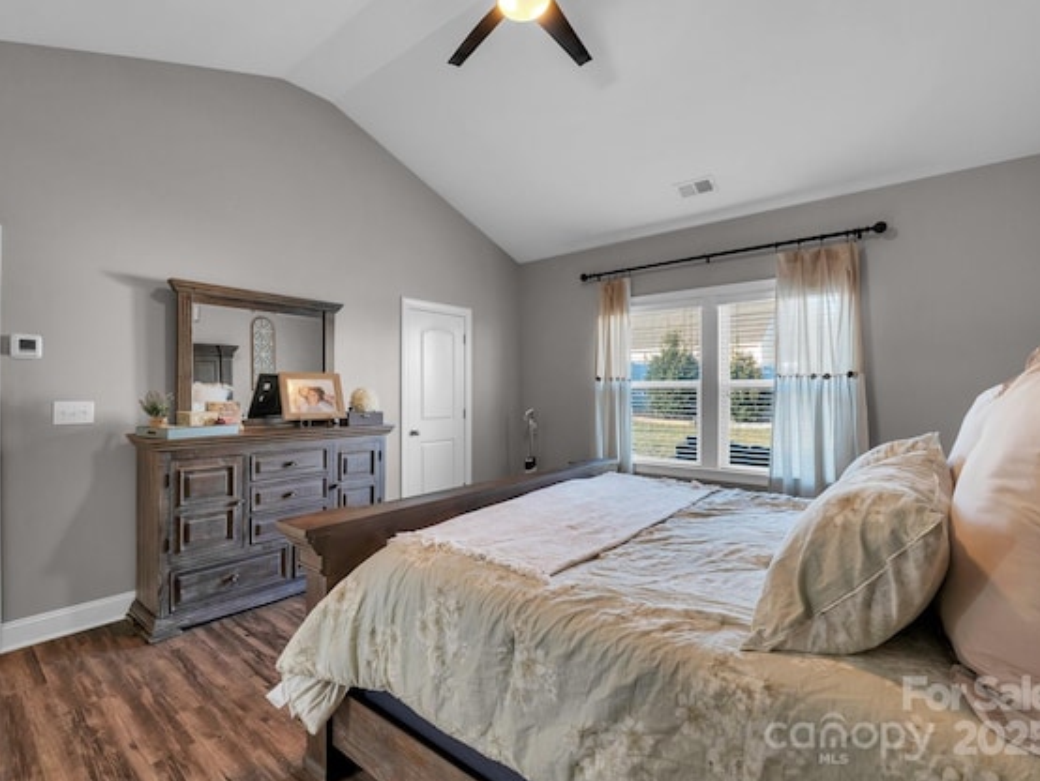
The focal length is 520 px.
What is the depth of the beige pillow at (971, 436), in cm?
148.9
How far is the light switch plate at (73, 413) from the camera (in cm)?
274.9
